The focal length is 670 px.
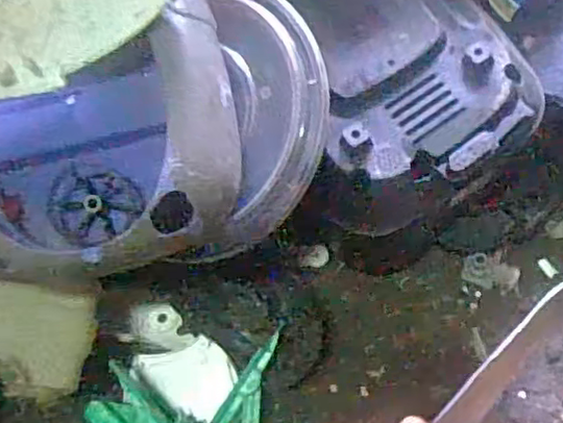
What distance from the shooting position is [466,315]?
28.21 inches

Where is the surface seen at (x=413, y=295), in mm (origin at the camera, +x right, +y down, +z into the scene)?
(148, 94, 734)

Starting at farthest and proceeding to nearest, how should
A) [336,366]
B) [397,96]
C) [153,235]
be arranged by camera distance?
[336,366]
[397,96]
[153,235]

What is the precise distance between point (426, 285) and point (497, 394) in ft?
0.457

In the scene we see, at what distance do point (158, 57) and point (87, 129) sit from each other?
0.253ft

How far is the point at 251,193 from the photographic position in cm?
54.2

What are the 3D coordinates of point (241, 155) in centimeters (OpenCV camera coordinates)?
(-2.9, -4.4, 55.0)

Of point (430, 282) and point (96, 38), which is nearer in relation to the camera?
point (96, 38)

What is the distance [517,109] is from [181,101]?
29.3 centimetres

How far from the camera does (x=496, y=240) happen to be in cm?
72.1

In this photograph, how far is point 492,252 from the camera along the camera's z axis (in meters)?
0.721

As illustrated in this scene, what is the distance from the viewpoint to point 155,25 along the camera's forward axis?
53.9 cm

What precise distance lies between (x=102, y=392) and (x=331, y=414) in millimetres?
222

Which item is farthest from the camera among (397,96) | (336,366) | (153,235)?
(336,366)

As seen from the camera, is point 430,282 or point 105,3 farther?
point 430,282

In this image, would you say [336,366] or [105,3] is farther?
[336,366]

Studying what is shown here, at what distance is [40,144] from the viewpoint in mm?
544

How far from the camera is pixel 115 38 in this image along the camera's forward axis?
54.2 centimetres

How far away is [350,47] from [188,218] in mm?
230

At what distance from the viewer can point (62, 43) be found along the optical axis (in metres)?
0.541

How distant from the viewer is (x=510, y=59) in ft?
1.965

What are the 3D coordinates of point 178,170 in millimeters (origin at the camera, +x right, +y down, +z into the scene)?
(-71, -30, 513)

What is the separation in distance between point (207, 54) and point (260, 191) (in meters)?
0.118
